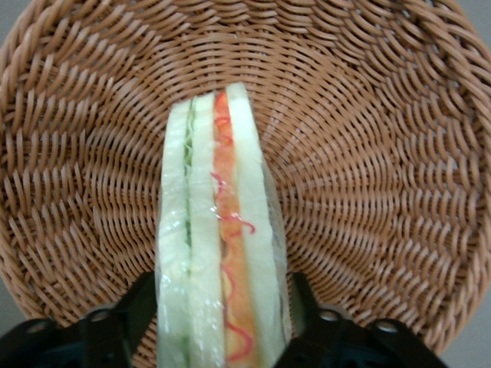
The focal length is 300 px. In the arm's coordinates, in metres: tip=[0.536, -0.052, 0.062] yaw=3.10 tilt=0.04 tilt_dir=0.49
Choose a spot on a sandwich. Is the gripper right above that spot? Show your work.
Sandwich: pixel (219, 238)
Going straight down, the gripper lands at: (225, 283)
Offset right in the image ≈ 0.001 m
Offset up in the image ≈ 0.038 m
Image right, in the arm's axes = (cos(yaw), sin(yaw)) = (cos(3.10), sin(3.10)) = (-0.999, 0.042)
Image up, in the arm's axes = (-sin(yaw), cos(yaw)) = (-0.042, -0.999)
Move = offset right × image right + offset up × image up = 0.001 × (-0.999, 0.042) + 0.038 × (-0.042, -0.999) = (-0.003, -0.038) m
Goal = tip + move = (0.536, -0.052) + (-0.003, -0.038) = (0.533, -0.090) m
Length of the move = √((-0.003)² + (-0.038)²) = 0.038 m
Lined up (within 0.02 m)? 0.038 ≥ 0.02, so no
